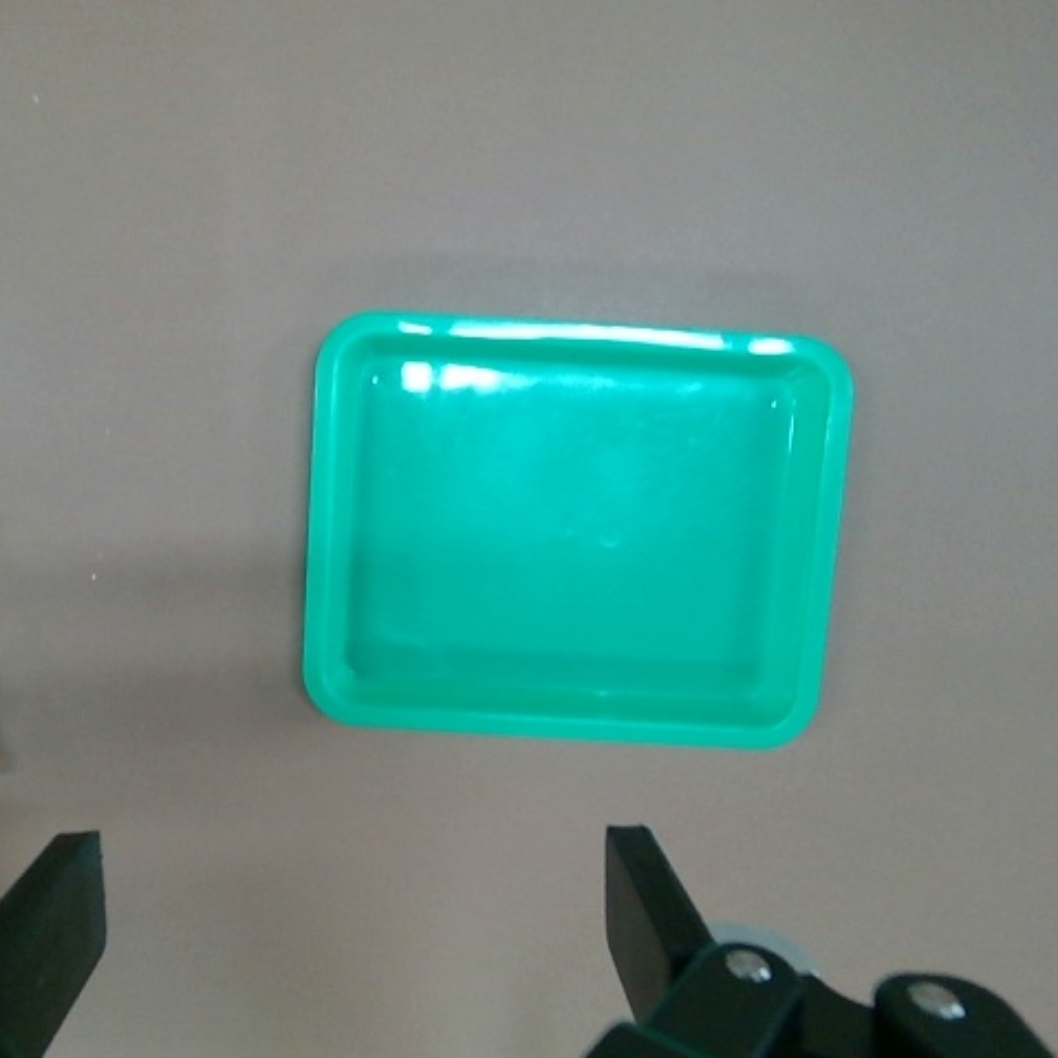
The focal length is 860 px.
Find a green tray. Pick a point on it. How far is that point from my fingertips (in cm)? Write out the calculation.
Where the fingertips would meet: at (354, 842), depth ~ 16.4 cm
Green tray: at (574, 519), depth ~ 56.1 cm
Ahead = object depth - fingertip depth = 56.1 - 16.4 = 39.7 cm
Right of the fingertips ~ 11.8 cm
Down from the fingertips ~ -6.8 cm
Distance = sqrt(ahead**2 + right**2 + down**2) = sqrt(39.7**2 + 11.8**2 + (-6.8)**2) = 42.0 cm
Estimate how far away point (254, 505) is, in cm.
56.4
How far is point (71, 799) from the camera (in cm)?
59.3
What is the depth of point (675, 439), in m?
0.552
